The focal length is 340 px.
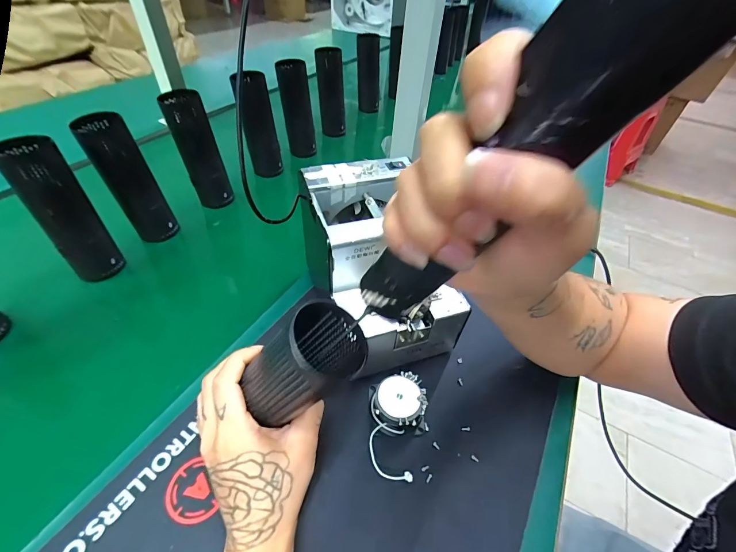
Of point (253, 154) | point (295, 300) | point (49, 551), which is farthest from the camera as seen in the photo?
point (253, 154)

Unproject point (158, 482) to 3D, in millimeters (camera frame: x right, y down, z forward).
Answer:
(-174, 171, 282)

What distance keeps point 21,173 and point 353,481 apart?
1.477 feet

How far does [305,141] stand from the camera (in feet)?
2.322

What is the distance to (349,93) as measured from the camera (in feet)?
3.683

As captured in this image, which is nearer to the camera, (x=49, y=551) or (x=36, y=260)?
(x=49, y=551)

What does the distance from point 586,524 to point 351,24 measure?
6.718 ft

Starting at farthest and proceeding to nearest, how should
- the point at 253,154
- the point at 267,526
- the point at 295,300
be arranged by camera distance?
the point at 253,154 > the point at 295,300 > the point at 267,526

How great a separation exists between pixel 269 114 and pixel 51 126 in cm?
61.5

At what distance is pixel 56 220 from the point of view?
1.267 ft

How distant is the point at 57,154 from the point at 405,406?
1.510ft

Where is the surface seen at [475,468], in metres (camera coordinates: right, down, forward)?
(0.095, 0.171, 0.301)

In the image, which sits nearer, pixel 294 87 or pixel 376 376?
pixel 376 376

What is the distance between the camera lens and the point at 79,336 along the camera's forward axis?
0.447 meters

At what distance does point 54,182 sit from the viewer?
37.8 cm

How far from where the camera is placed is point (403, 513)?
0.275m

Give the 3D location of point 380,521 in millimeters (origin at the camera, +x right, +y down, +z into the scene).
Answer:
(10, 195, 270)

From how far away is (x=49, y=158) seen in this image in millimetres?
372

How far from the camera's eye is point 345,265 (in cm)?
30.5

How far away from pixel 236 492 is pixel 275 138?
22.50 inches

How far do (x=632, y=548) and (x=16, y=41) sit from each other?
7.469 ft

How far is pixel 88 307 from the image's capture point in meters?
0.462
